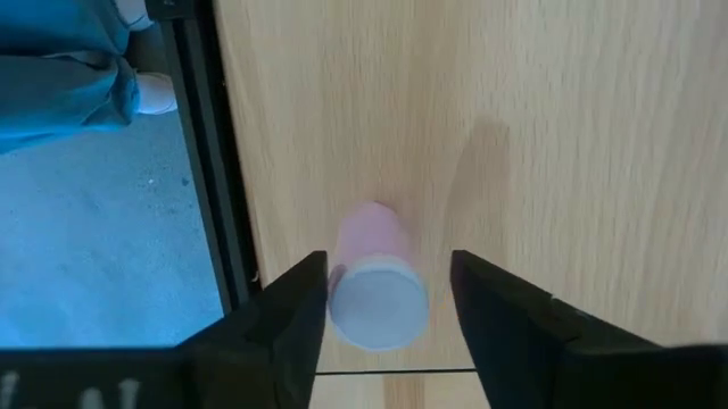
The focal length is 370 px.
Give me the range from the camera to the spot at pixel 651,136. Use centimeters.
The camera is 13.2 centimetres from the spot at pixel 651,136.
closer to camera: the spot at pixel 74,288 or the pink medicine bottle located at 375,278?
The pink medicine bottle located at 375,278.
Give the 3D distance separating the pink medicine bottle located at 375,278 and the spot at pixel 651,136. Use centimeters.
The distance is about 11.7 centimetres.
Distance of the spot at pixel 606,366 from the lens? Use centimeters.
Around 5.2 centimetres.
how far away is the spot at pixel 489,99 from the camera in this shot
Use centimeters.
I'd estimate 13.4 centimetres.
the depth at the spot at pixel 621,209? Use centimeters.
Around 14.2 centimetres.
Of the spot at pixel 654,209 and the spot at pixel 11,180, which one is farther from the camera?
The spot at pixel 11,180 is the more distant one.
Estimate how far the spot at pixel 621,209 lies from the spot at pixel 654,209 in the physical scene. Use centimeters.
roughly 1.2 centimetres
